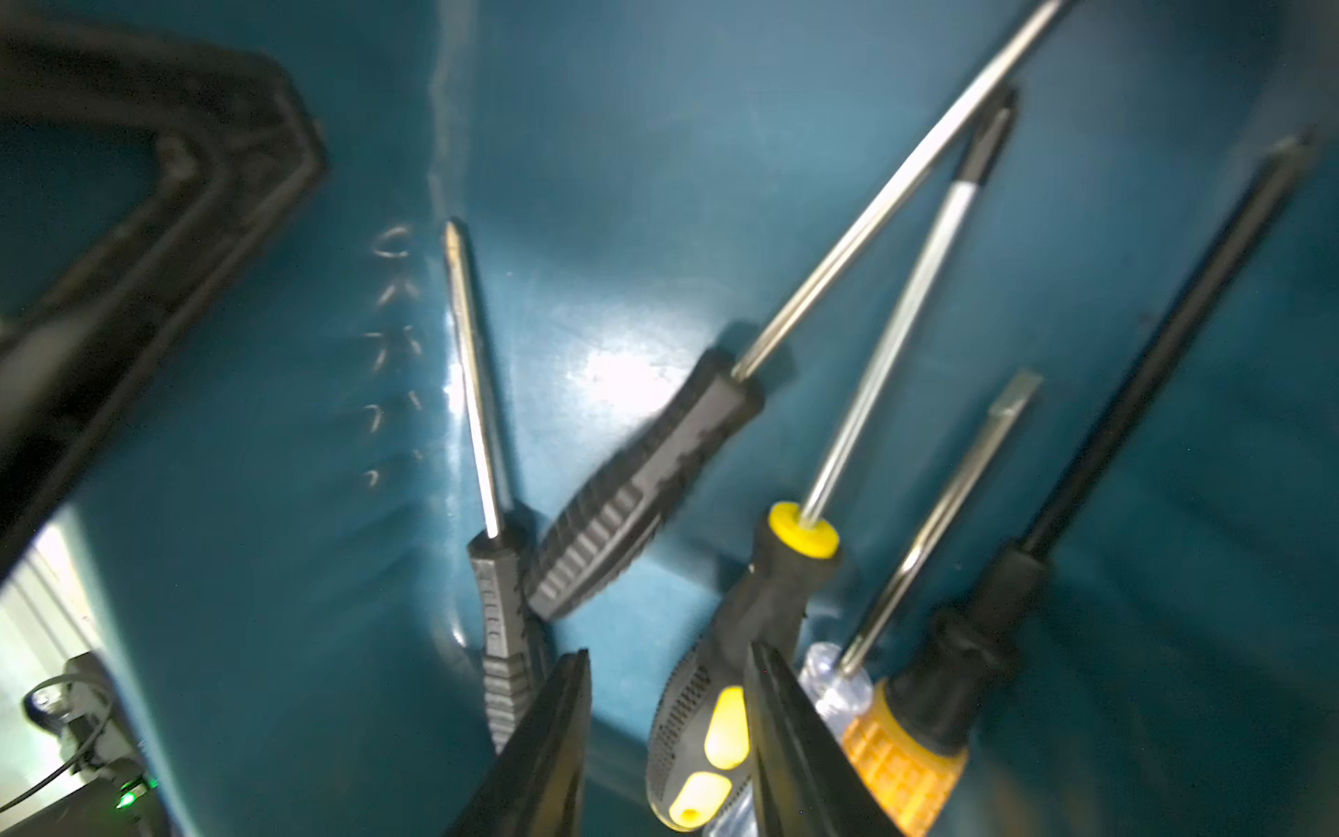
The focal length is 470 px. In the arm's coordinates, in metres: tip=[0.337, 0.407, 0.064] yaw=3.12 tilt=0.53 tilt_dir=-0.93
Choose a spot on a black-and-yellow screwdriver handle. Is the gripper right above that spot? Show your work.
Black-and-yellow screwdriver handle: at (724, 695)
Where the gripper would land: (699, 620)
Offset right in the image: about 0.008 m
Offset up in the image: about -0.014 m
Image right, in the arm's axes = (cos(yaw), sin(yaw)) = (cos(3.12), sin(3.12)) = (-1.000, 0.022)
Image up, in the arm's axes = (-sin(yaw), cos(yaw)) = (-0.022, -1.000)
Move = offset right * image right + offset up * image up = 0.008 * (-1.000, 0.022) + (-0.014) * (-0.022, -1.000) = (-0.008, 0.014) m
Goal = tip + move = (0.337, 0.407) + (-0.008, 0.014) = (0.329, 0.421) m
Distance to move = sqrt((-0.008)^2 + 0.014^2) = 0.016 m
Lined up (within 0.02 m)? 0.016 < 0.02, so yes
